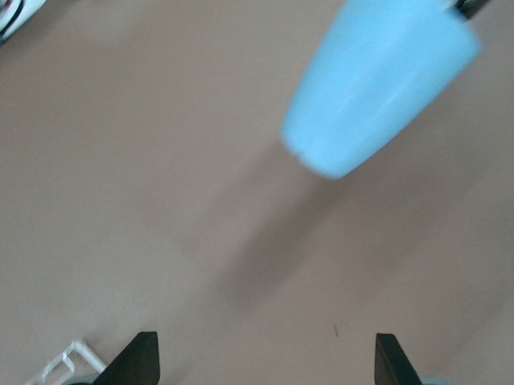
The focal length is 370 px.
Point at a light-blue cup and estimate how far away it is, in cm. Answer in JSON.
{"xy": [395, 47], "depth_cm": 26.2}
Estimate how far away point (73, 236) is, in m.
0.562
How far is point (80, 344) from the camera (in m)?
0.559
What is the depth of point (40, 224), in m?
0.559
